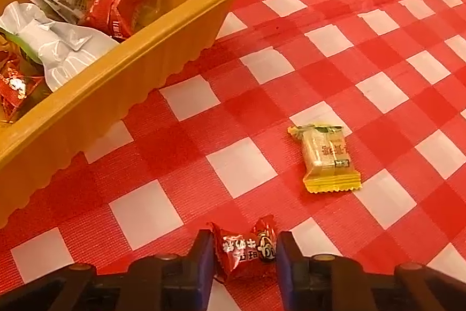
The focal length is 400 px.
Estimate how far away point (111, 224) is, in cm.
18.1
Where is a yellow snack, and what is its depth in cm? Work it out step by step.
Position in the image: (330, 169)
Edges: (315, 123), (335, 190)
Size in pixels = sqrt((335 - 315)^2 + (190 - 123)^2) = 70 px
Physical size: about 3.8 cm
Distance = focal length * physical size / size in pixels = 400 * 3.8 / 70 = 21.7 cm
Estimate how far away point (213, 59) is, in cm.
25.0
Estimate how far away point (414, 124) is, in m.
0.238
